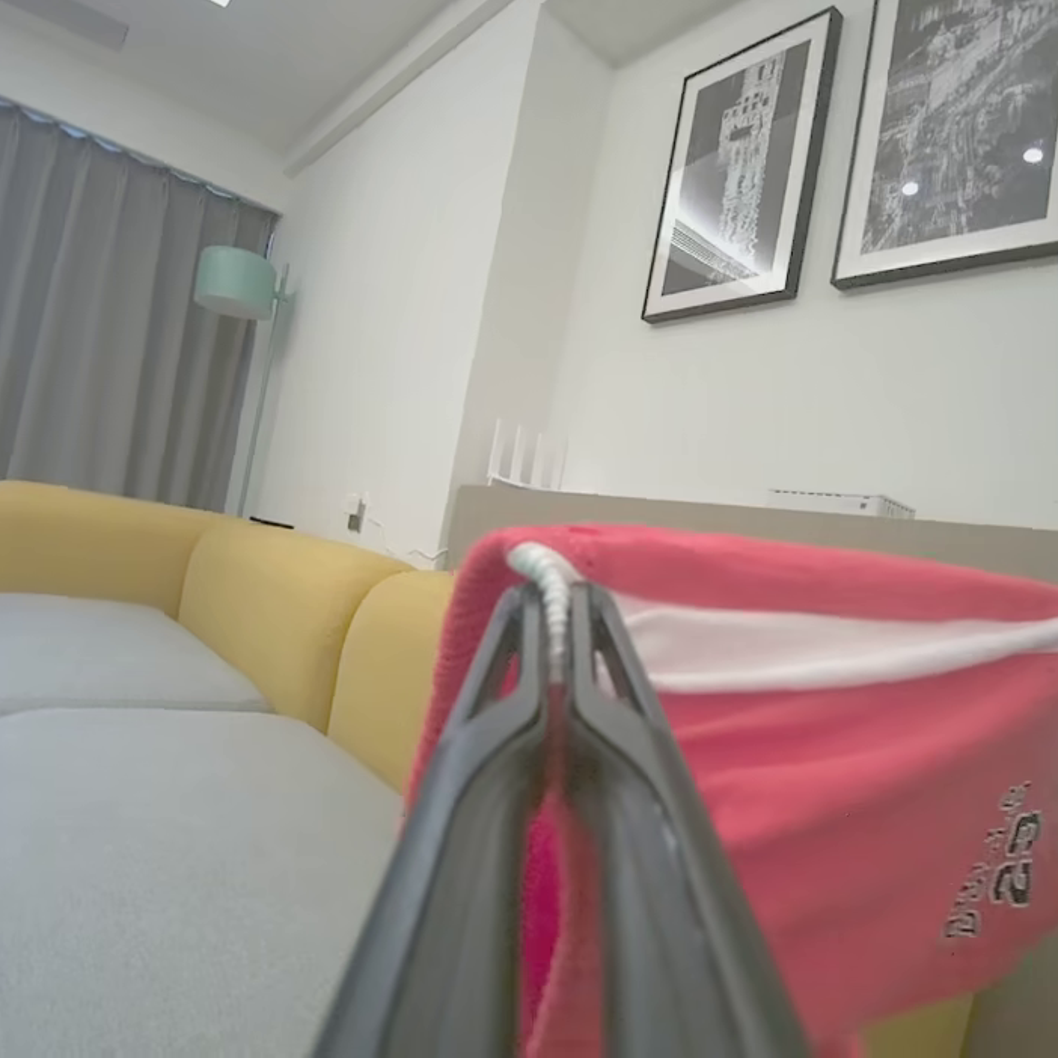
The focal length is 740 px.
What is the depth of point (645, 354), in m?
1.799
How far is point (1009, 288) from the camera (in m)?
1.193
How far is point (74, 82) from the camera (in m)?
2.817
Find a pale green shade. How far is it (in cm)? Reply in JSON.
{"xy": [231, 276], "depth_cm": 275.7}
